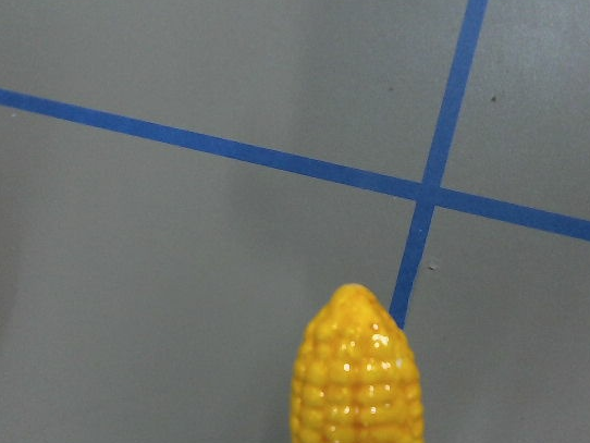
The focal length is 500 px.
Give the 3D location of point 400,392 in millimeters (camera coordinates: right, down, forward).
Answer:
(27, 43, 126)

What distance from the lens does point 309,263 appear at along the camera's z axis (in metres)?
0.284

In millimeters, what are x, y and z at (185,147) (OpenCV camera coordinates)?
(-65, -44, 301)

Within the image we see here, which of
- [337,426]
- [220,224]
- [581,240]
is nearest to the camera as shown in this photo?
[337,426]

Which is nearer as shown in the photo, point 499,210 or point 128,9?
point 499,210

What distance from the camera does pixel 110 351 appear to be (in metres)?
0.306

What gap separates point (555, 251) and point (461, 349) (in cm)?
7.1

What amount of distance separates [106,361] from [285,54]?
21.2 centimetres

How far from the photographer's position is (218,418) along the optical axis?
0.291 meters

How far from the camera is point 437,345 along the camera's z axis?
268 millimetres

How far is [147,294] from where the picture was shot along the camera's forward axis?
0.993 ft

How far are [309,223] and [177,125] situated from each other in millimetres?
99

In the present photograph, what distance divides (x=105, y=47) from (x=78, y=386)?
0.209m

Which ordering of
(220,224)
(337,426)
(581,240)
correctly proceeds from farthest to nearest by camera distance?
(220,224) > (581,240) > (337,426)

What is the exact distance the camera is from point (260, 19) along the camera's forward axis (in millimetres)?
295

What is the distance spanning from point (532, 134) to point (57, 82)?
0.932ft

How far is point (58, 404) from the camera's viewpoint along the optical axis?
311 mm

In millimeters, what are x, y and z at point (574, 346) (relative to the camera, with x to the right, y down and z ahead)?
(145, 65, 255)

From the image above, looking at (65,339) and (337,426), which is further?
(65,339)

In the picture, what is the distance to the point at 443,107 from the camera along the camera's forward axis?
0.272 meters

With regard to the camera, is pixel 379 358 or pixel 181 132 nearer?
pixel 379 358

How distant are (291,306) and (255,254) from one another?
1.43 inches

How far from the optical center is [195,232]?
298mm
